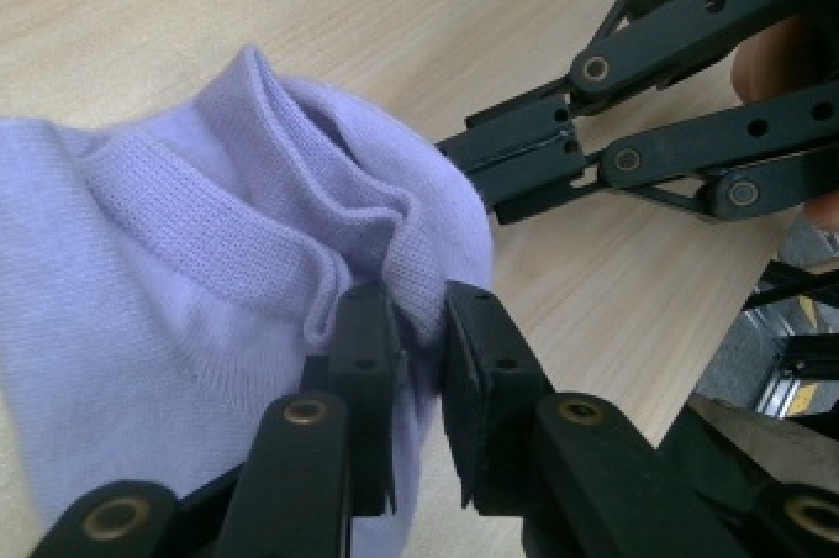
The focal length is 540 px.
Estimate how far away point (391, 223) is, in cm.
9.3
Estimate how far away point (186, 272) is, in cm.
9.5
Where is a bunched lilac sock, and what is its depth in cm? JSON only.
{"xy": [196, 258], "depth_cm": 9.4}
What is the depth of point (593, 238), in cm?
17.1
